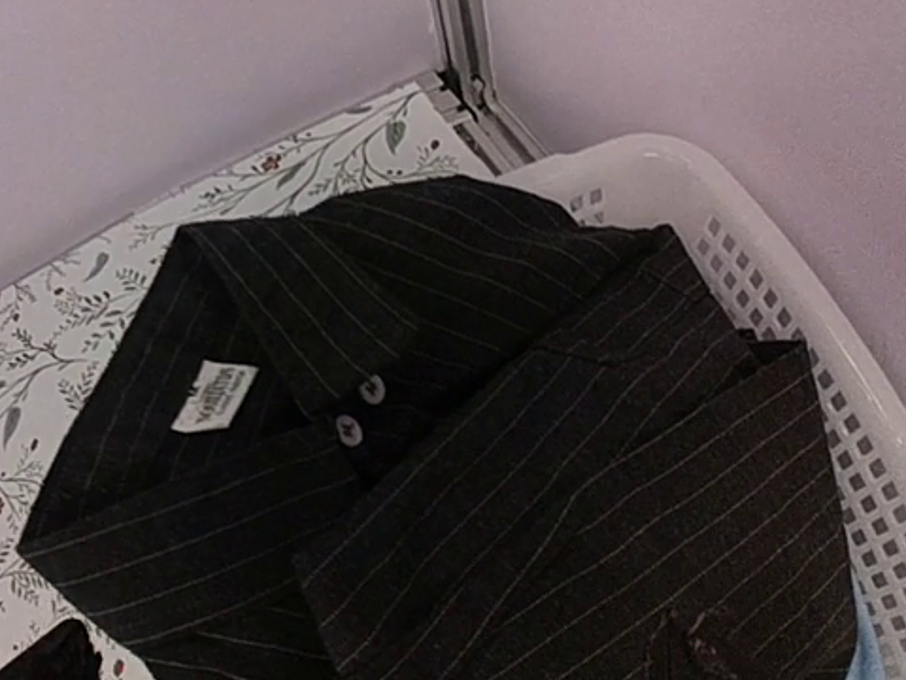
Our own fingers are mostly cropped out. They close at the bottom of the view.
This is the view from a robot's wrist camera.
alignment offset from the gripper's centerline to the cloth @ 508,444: right 4.6cm, then down 3.4cm
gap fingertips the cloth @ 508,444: 12.1cm
